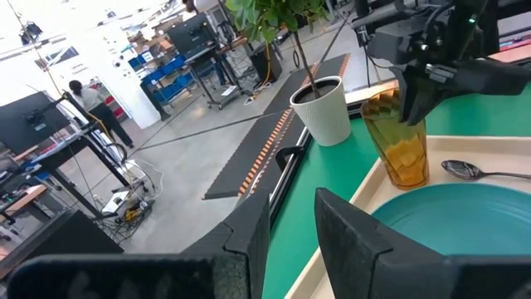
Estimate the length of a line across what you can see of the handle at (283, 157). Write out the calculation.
Actual span ≈ 6.9 cm
Endpoints: (277, 164), (295, 146)
Span in the image = √((295 − 277)² + (164 − 146)²) = 25 px
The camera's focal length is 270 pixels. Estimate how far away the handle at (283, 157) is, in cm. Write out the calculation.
Distance = focal length × actual span / span in the image = 270 × 6.9 / 25 = 74.5 cm
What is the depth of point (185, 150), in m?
4.304
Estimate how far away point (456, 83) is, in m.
0.287
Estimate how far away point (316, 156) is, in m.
0.713
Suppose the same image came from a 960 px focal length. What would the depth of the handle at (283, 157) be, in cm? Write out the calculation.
Distance = focal length × actual span / span in the image = 960 × 6.9 / 25 = 265.0 cm
